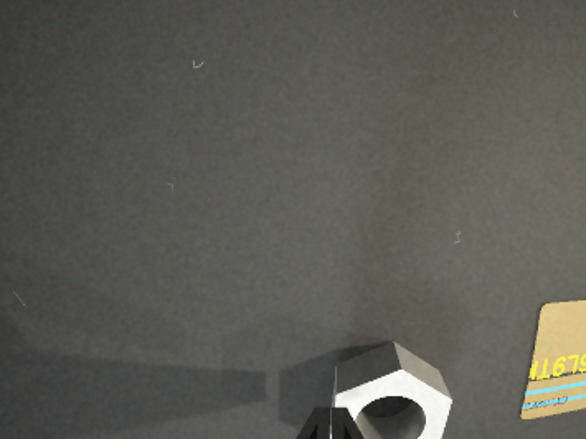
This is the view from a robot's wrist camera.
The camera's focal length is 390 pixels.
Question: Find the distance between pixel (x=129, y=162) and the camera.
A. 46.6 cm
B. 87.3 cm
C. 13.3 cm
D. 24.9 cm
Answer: C

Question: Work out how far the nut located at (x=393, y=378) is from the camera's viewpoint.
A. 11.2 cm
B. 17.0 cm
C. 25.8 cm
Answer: A

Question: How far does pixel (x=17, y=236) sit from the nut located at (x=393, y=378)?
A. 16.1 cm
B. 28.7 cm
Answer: A

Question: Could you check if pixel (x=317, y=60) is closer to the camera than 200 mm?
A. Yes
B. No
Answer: A

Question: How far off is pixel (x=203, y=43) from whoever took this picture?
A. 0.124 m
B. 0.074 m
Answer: A

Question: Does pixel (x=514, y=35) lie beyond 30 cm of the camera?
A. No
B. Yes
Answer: A

